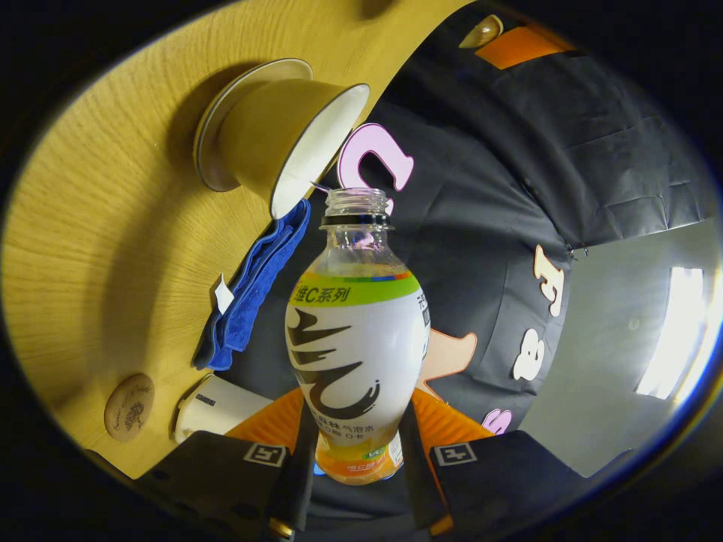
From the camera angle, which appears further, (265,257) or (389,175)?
(389,175)

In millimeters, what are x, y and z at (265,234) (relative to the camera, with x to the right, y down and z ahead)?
(-168, -73, 398)

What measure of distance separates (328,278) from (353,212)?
3.2 centimetres

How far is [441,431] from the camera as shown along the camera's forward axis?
81mm

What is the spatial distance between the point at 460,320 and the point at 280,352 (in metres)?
0.574

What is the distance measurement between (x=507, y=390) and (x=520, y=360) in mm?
158

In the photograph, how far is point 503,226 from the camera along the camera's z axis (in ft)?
2.640

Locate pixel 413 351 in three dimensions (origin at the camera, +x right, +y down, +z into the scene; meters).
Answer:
(0.021, 0.037, 0.091)

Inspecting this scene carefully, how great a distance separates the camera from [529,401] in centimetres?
86.8

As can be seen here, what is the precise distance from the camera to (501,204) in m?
0.780

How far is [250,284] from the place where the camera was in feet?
1.203

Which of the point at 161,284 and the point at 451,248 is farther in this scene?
the point at 451,248

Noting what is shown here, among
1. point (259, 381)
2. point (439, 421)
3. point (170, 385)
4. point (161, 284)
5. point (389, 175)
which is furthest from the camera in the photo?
point (389, 175)

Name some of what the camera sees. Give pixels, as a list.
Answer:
- coaster [129, 407]
- water bottle [355, 339]

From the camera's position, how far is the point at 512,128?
24.72 inches

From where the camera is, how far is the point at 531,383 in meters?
0.867

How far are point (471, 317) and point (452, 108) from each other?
84.9 centimetres

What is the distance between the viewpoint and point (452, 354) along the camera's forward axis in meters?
0.705
